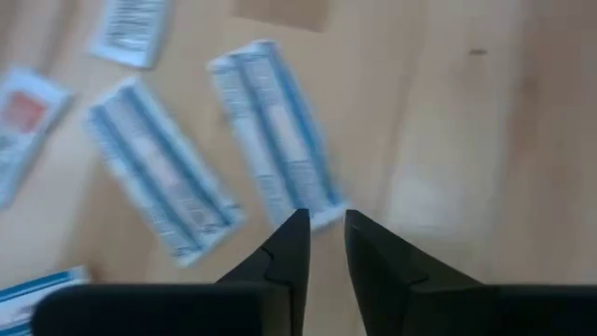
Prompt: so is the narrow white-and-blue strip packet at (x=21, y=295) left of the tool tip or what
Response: Yes

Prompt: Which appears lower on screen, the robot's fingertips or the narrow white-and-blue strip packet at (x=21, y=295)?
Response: The narrow white-and-blue strip packet at (x=21, y=295)

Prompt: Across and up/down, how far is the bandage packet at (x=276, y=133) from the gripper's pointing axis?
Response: Left by 2.1 centimetres; up by 2.3 centimetres

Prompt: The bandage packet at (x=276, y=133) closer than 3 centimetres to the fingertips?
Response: No

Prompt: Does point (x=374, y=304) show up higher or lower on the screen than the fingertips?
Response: Lower

